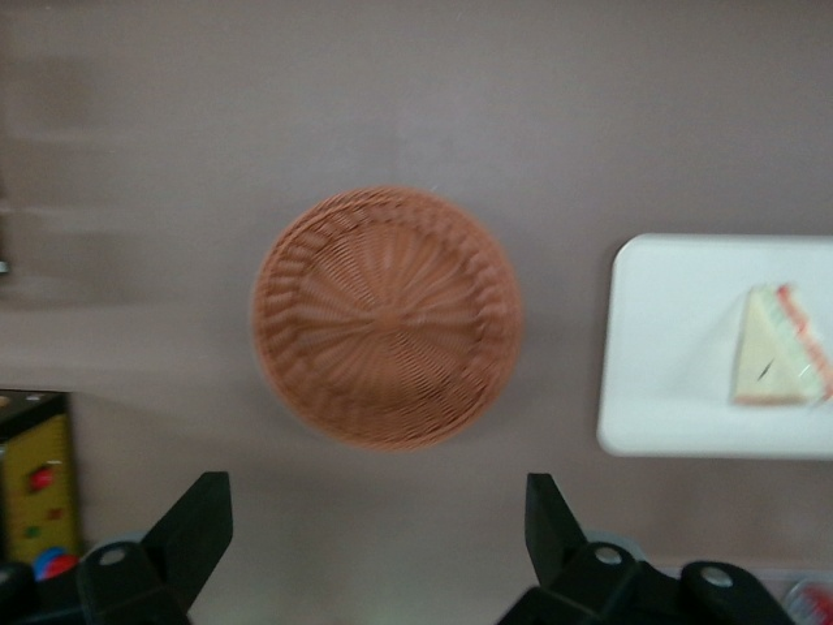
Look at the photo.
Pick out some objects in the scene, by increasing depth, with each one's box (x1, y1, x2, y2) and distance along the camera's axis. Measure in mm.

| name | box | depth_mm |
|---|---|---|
| yellow black box | [0, 389, 82, 578] | 575 |
| brown wicker basket | [253, 186, 522, 451] | 594 |
| white rectangular tray | [597, 234, 833, 458] | 595 |

